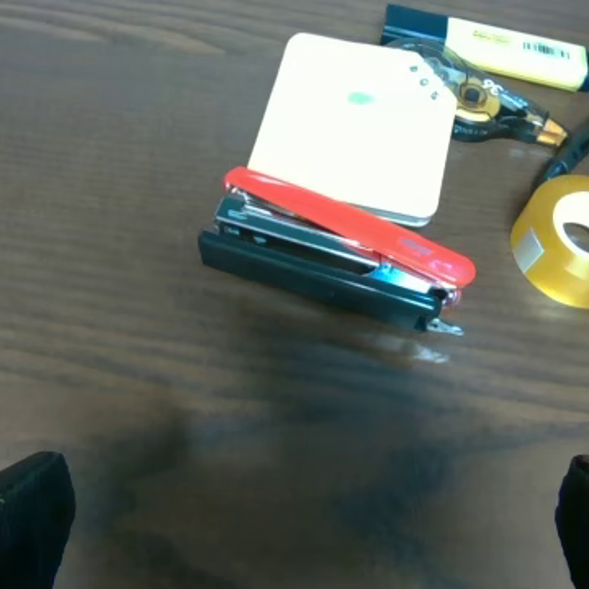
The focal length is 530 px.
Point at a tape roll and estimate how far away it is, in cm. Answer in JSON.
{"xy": [586, 278], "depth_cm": 20.5}
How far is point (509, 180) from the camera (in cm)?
24.5
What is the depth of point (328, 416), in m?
0.185
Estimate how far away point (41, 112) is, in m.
0.240
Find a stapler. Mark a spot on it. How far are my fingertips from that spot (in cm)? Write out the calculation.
Where the fingertips would meet: pixel (307, 483), depth ~ 9.5 cm
Stapler: pixel (292, 238), depth ~ 19.8 cm
Ahead = object depth - fingertip depth = 19.8 - 9.5 = 10.3 cm
Right of the fingertips ~ -0.7 cm
Down from the fingertips ~ -5.5 cm
Total distance = sqrt(ahead**2 + right**2 + down**2) = sqrt(10.3**2 + (-0.7)**2 + (-5.5)**2) = 11.7 cm
